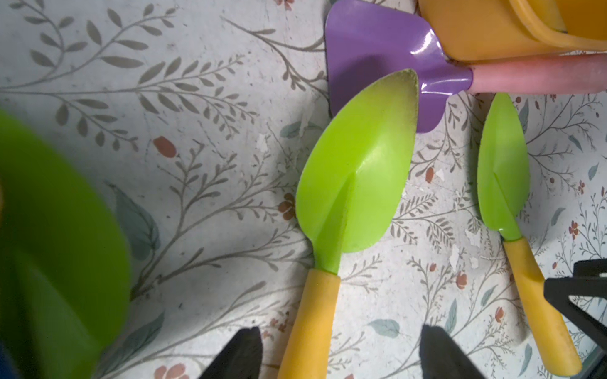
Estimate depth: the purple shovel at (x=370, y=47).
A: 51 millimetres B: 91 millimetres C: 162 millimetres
C

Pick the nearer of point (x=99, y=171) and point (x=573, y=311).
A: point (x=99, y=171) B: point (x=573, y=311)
A

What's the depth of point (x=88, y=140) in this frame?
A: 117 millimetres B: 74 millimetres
A

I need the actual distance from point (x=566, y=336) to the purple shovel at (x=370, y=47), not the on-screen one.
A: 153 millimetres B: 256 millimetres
B

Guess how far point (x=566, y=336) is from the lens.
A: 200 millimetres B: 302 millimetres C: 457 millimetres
A

